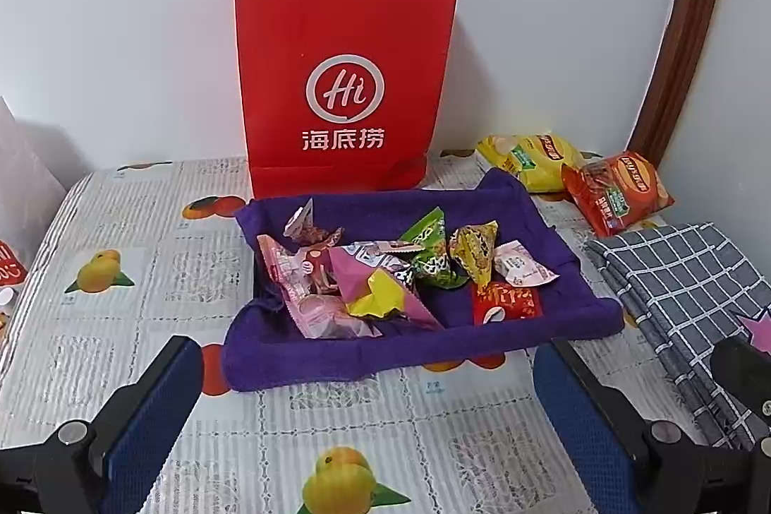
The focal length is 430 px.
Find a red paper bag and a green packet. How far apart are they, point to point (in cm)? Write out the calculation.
Red paper bag: at (342, 51), depth ≈ 42.1 cm
Green packet: at (432, 265), depth ≈ 41.3 cm
Offset in the image plane ≈ 23.4 cm
Depth offset = 42.1 − 41.3 = 0.8 cm
Total distance = √(offset in the image plane² + depth offset²) = √(23.4² + 0.8²) = 23.4 cm
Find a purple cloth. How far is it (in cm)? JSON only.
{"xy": [264, 347], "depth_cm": 32.9}
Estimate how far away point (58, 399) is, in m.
0.291
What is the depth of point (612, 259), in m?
0.446
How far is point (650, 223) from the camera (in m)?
0.560
